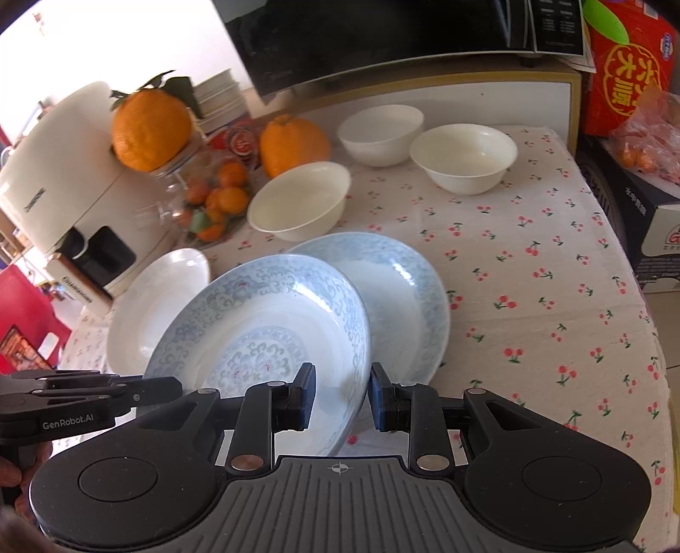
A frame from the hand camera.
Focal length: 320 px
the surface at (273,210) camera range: 344 mm
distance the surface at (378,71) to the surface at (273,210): 279 mm
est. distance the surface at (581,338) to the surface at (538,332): 36 mm
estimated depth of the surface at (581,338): 181 mm
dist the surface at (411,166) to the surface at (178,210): 294 mm
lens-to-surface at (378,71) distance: 391 mm
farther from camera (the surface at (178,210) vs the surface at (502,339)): the surface at (178,210)
